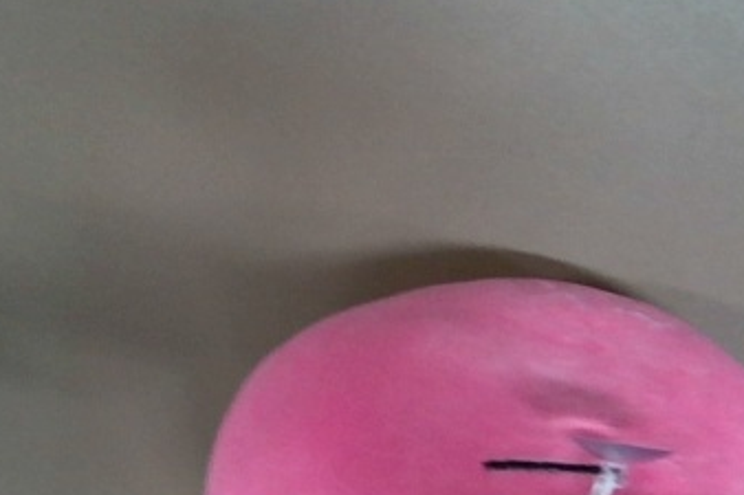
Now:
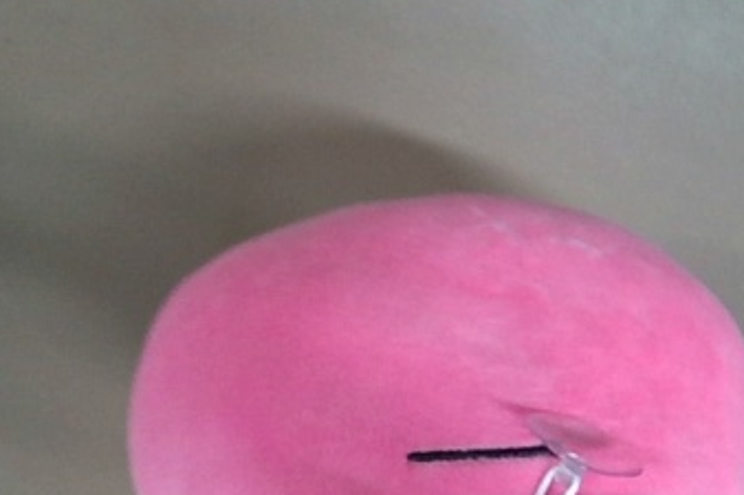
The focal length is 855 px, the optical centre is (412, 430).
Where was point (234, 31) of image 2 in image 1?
out of view
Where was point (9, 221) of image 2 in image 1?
out of view
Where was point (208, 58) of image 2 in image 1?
out of view
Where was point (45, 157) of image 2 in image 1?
out of view
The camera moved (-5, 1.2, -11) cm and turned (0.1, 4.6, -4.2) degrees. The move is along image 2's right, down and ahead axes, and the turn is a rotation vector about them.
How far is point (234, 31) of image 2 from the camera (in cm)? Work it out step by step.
Match in image 1: out of view, so can't triangulate
Depth by eye ≈ 35.5 cm
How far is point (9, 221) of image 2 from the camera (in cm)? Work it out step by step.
Match in image 1: out of view, so can't triangulate
Depth by eye ≈ 39.4 cm
